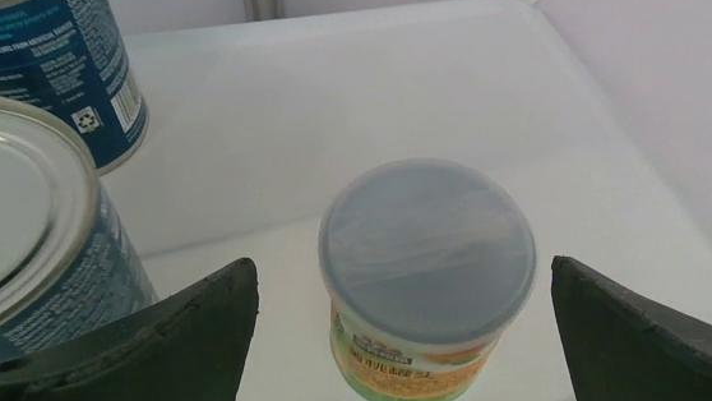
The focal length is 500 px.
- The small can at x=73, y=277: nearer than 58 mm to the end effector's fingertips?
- Nope
